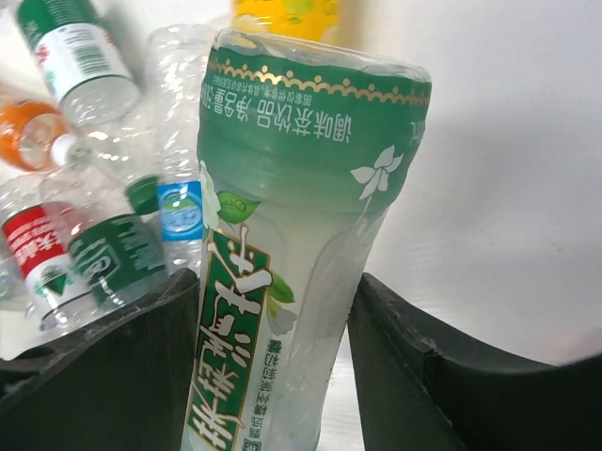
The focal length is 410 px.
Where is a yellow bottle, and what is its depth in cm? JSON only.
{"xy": [305, 19], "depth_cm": 22.4}
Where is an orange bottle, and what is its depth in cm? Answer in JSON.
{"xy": [13, 126], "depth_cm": 33.6}
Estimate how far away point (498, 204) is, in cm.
24.3
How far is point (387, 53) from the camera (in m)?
0.263
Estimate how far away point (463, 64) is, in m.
0.245
